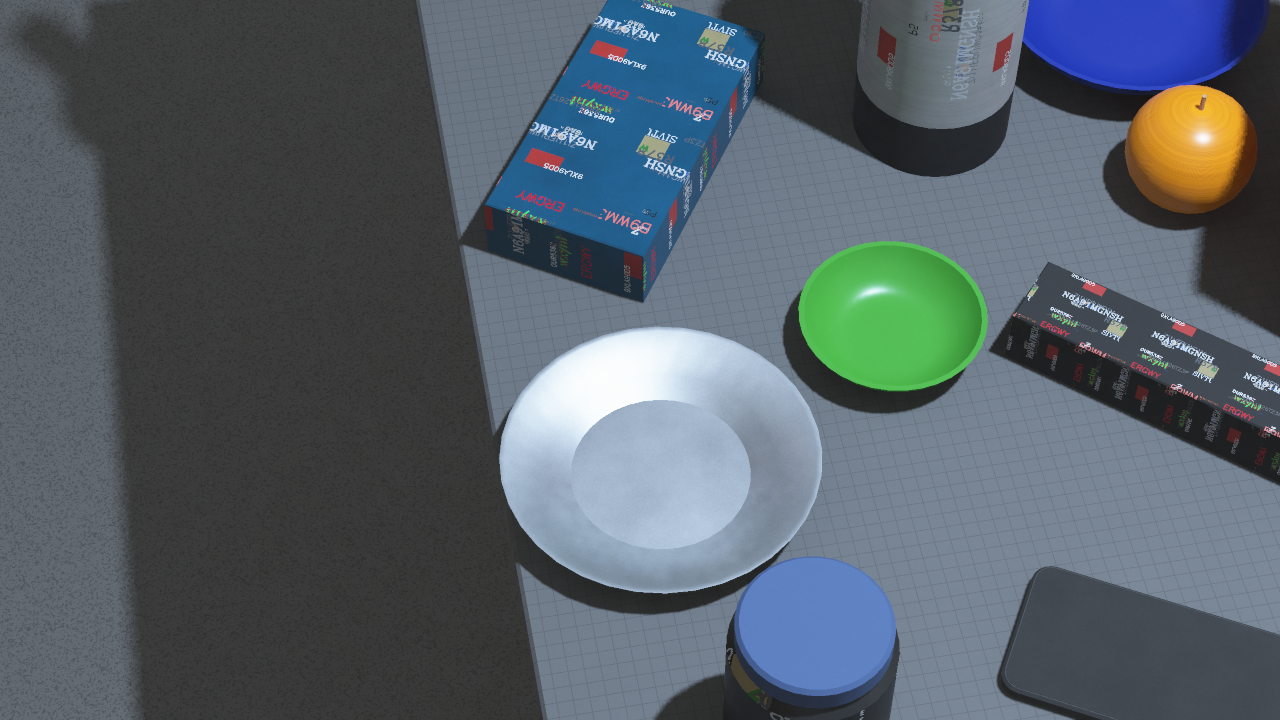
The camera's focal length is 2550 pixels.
What's the camera depth reading for the plate at (660, 459) (feet)? Answer in a sentence.
The camera depth at the plate at (660, 459) is 4.3 feet.
Which is farther out, the jar at (811, 645) or the bowl at (893, 316)? Answer in a sentence.
Seen from the camera, of the jar at (811, 645) and the bowl at (893, 316) the further one is the bowl.
Estimate how far the box at (626, 145) lies from the spot at pixel (525, 261) in the physical scene. (in feet) Answer in a sentence.
The vector from the spot at pixel (525, 261) to the box at (626, 145) has a length of 0.3 feet.
What is the distance between the bowl at (893, 316) and the plate at (660, 459), measured point to point (feet)? Answer in a sentence.
The 3D distance between the bowl at (893, 316) and the plate at (660, 459) comes to 0.5 feet.
Give me the depth of the box at (626, 145). (in feet) Answer in a sentence.
In camera coordinates, the box at (626, 145) has a depth of 4.5 feet.
